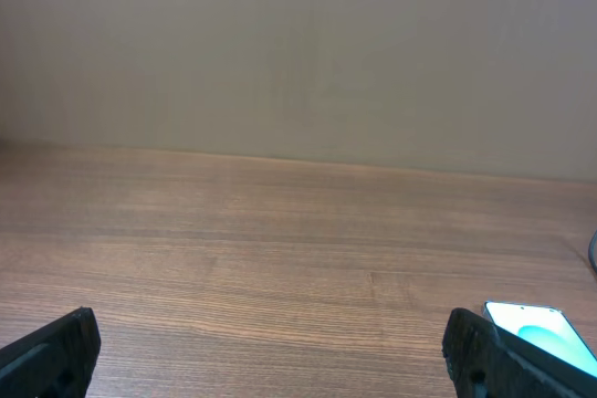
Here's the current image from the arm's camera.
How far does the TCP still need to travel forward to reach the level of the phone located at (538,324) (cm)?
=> 17
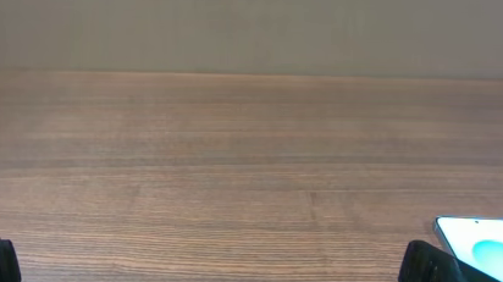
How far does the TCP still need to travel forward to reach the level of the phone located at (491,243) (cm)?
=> 17
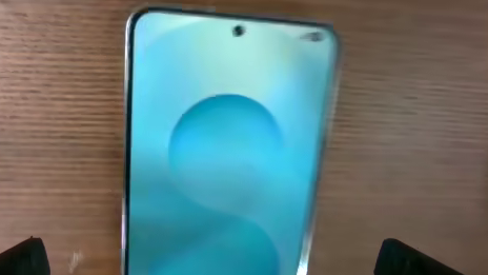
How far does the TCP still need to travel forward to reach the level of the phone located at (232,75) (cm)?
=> 4
